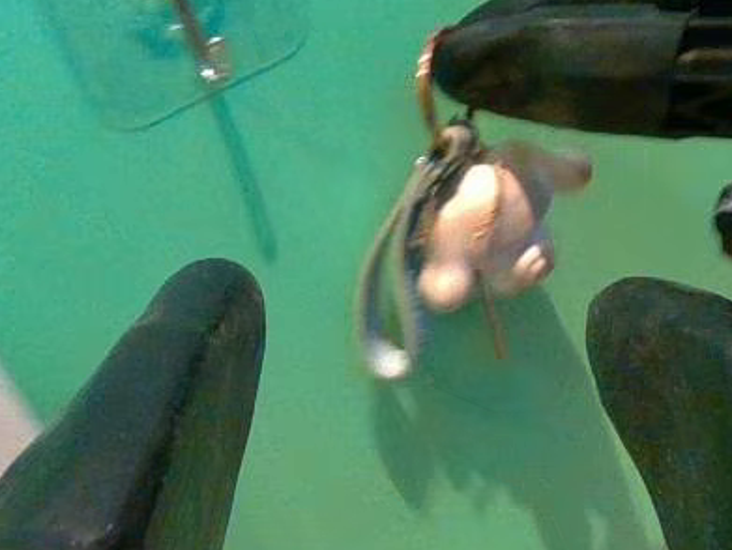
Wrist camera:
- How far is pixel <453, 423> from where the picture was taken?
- It's 23.5 centimetres away.
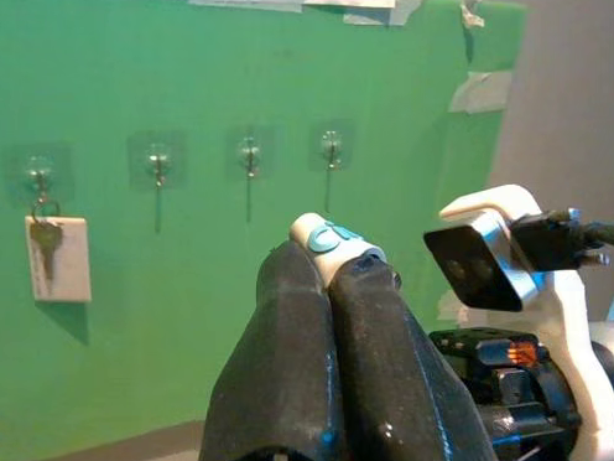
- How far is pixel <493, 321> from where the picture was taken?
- It's 22.3 centimetres away.
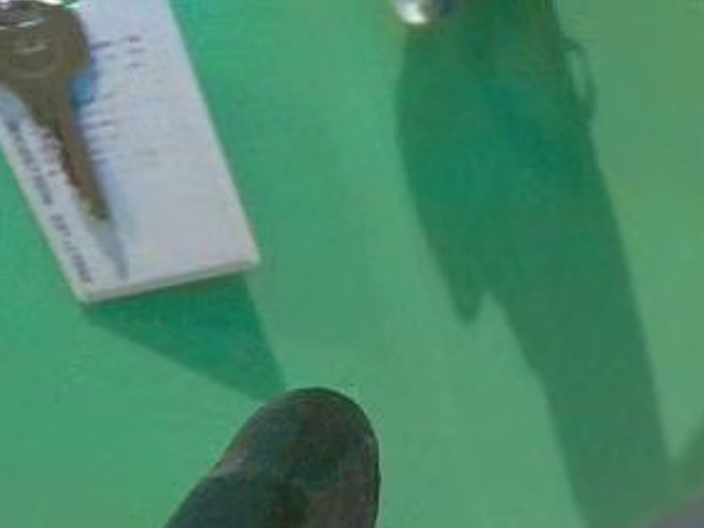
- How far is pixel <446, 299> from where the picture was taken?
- It's 31.9 centimetres away.
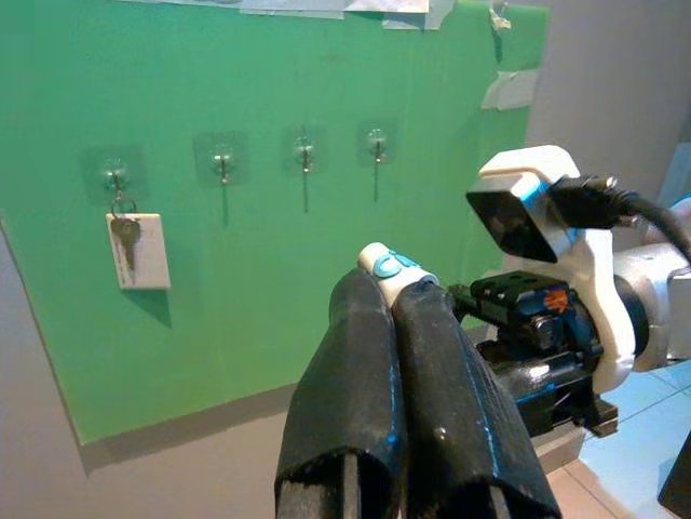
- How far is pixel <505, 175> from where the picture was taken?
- It's 18.8 centimetres away.
